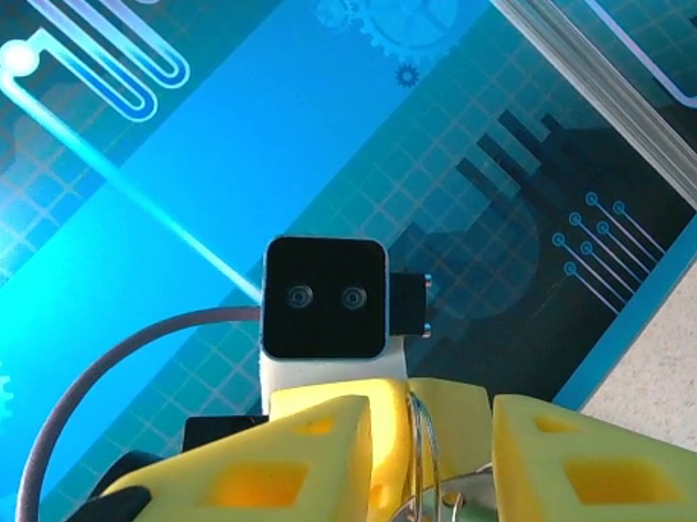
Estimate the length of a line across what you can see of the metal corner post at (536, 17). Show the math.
Physical size: about 5.5 cm
Opposite edges: (520, 33), (552, 2)
Size in pixels = sqrt((552 - 520)^2 + (33 - 2)^2) = 45 px
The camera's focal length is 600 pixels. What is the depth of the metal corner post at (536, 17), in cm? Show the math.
Distance from the camera = focal length * physical size / size in pixels = 600 * 5.5 / 45 = 73.3 cm
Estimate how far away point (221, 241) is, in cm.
70.9
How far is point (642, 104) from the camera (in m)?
0.80
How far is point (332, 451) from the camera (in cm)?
7.2
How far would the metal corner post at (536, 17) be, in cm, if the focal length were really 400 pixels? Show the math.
Distance from the camera = focal length * physical size / size in pixels = 400 * 5.5 / 45 = 48.9 cm
